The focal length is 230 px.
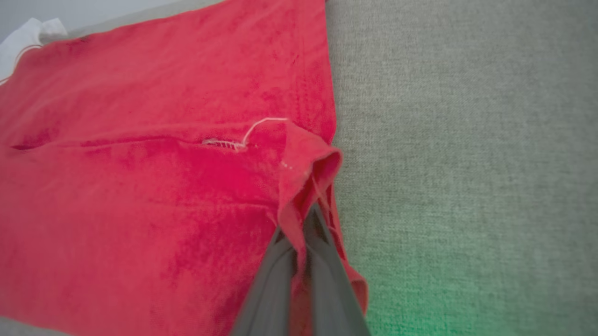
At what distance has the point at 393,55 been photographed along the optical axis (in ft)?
0.432

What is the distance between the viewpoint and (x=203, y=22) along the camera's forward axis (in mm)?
172

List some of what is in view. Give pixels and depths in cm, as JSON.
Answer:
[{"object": "garment", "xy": [140, 140], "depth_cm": 13.5}]

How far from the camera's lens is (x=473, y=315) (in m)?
0.080

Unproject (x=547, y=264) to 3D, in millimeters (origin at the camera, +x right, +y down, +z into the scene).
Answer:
(92, 35, 82)

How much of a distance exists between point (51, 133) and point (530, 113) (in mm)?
288

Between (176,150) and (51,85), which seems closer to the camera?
(176,150)

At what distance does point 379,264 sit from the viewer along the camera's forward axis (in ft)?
0.301

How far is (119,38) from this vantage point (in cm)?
19.2

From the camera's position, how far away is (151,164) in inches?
5.01

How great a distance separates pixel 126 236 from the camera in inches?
4.47

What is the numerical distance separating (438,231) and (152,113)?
16.5cm

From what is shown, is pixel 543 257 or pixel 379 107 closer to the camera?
pixel 543 257

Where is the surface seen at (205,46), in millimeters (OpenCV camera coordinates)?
(-65, -86, 161)

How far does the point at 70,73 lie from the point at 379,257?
0.885 ft

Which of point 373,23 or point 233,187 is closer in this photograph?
point 233,187

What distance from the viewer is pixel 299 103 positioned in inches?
4.90
